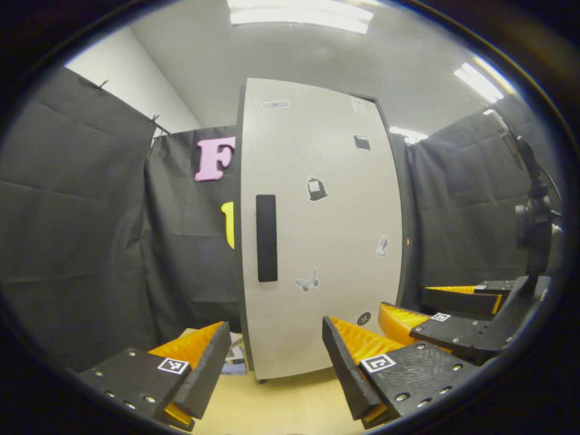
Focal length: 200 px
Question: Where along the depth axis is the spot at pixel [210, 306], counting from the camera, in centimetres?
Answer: About 84.9 centimetres.

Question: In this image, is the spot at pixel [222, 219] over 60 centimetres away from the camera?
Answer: Yes.

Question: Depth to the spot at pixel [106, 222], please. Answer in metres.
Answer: About 0.608 metres.

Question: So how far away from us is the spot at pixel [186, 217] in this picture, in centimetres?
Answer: About 93.2 centimetres.

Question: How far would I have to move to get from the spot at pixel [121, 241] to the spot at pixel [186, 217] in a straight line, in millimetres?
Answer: About 402 millimetres.

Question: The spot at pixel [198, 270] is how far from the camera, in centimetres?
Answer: About 87.7 centimetres.

